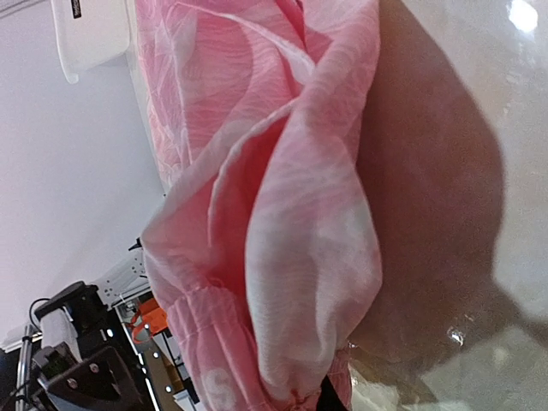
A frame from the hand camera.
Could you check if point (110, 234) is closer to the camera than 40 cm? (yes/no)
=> no
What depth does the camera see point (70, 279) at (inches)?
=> Approximately 31.5 in.
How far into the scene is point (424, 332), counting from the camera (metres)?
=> Maybe 0.102 m.
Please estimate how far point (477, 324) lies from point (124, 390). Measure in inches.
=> Close to 7.5 in.
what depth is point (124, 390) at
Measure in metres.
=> Looks like 0.140 m.
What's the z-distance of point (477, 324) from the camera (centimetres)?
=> 7.8 cm or so.
